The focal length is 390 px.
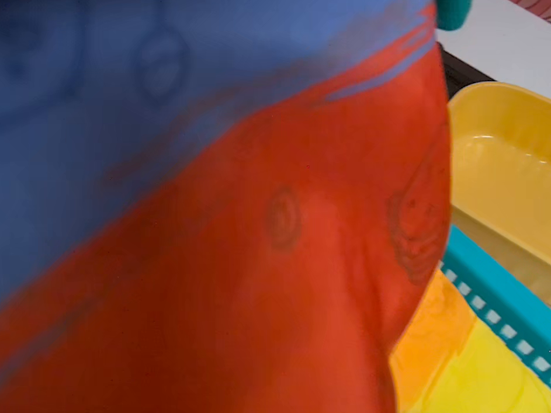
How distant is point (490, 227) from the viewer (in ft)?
0.979

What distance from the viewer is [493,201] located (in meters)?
0.379

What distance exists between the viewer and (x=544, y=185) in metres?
0.382

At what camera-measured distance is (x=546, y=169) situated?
1.281 feet

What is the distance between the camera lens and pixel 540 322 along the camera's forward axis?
22.3 centimetres

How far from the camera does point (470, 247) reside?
249 millimetres

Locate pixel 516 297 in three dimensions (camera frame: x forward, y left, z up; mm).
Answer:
(232, -142, -49)

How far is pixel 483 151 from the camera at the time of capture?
40.9cm

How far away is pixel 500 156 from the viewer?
1.326 feet

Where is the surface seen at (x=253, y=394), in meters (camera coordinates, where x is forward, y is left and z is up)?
(0.062, 0.003, -0.025)

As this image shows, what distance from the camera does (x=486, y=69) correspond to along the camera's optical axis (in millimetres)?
489
